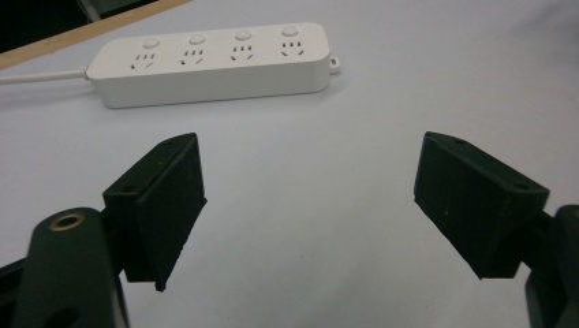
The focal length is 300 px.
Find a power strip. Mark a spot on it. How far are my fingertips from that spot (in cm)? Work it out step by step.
Where the fingertips would meet: at (302, 151), depth ≈ 10.8 cm
Power strip: at (212, 64), depth ≈ 23.9 cm
Ahead = object depth − fingertip depth = 23.9 − 10.8 = 13.1 cm
Right of the fingertips ≈ -6.7 cm
Down from the fingertips ≈ -7.6 cm
Straight-line distance = √(ahead² + right² + down²) = √(13.1² + (-6.7)² + (-7.6)²) = 16.6 cm
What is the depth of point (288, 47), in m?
0.252
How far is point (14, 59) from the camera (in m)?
0.369
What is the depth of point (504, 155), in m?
0.204
